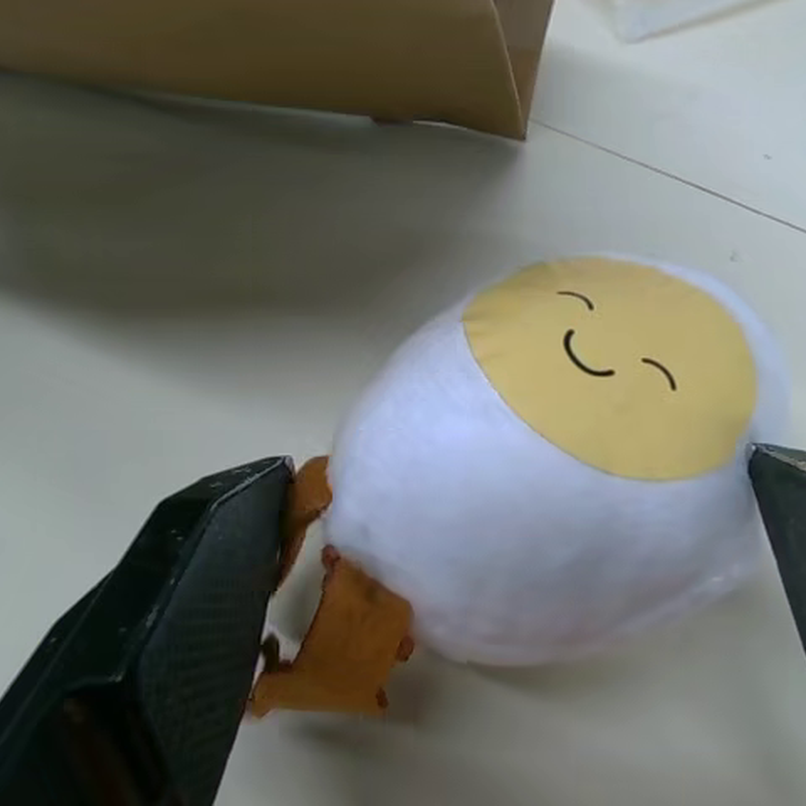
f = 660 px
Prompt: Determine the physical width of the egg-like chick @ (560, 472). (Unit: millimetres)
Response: I'd say 60 millimetres.

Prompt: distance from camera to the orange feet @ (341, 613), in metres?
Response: It's roughly 0.09 metres from the lens.

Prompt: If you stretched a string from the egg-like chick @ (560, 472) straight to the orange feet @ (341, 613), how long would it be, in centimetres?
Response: Just about 4 centimetres.

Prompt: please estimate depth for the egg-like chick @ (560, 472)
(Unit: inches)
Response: It's about 4 inches away.

